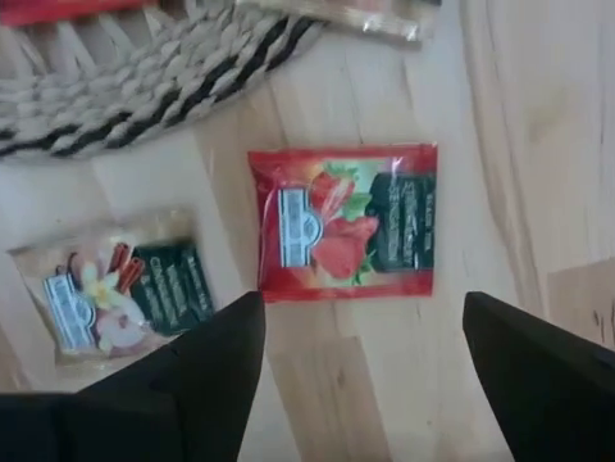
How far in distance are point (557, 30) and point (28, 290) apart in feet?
0.758

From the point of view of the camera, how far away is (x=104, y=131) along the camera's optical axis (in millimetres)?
157

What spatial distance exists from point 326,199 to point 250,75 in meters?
0.053

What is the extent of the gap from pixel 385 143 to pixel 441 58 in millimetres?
37

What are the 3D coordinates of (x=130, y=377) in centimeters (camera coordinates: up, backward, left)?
(-2.2, -6.4, 2.7)

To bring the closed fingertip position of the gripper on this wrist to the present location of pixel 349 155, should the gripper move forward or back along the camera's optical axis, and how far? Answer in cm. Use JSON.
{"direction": "forward", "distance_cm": 5.1}

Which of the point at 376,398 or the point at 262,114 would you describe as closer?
the point at 262,114

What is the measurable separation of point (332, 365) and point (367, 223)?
64mm

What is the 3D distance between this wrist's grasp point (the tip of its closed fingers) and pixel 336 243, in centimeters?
5.7

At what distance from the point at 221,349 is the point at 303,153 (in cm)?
9.9

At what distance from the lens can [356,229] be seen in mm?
163

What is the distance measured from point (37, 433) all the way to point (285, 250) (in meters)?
0.127

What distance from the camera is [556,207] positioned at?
16.2 cm

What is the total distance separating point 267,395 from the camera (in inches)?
7.20

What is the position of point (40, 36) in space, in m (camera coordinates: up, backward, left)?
(0.069, -0.151, 0.094)

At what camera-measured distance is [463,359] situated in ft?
0.577

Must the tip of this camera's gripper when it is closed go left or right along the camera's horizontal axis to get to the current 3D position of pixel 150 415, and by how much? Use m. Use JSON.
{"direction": "left", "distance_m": 0.035}

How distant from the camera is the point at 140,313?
0.572ft

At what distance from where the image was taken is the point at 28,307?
17.7cm

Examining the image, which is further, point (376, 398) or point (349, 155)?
point (376, 398)

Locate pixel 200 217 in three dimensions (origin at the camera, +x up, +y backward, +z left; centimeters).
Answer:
(0.5, -16.7, 4.2)

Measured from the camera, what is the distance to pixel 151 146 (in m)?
0.159

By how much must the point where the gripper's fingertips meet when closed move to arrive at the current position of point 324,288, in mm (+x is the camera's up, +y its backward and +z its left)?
(-4, -59, 8)

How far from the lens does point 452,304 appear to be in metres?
0.171
